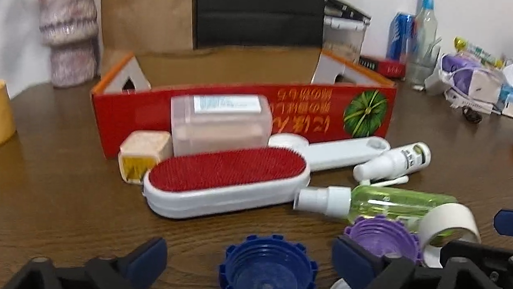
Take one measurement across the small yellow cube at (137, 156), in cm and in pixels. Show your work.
Physical span ≈ 5.4 cm
Edge pixels: (120, 173), (164, 131)
Span in pixels = √((164 − 120)² + (173 − 131)²) = 61 px
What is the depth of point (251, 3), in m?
0.532
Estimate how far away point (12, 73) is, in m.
0.592
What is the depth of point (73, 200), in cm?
23.2
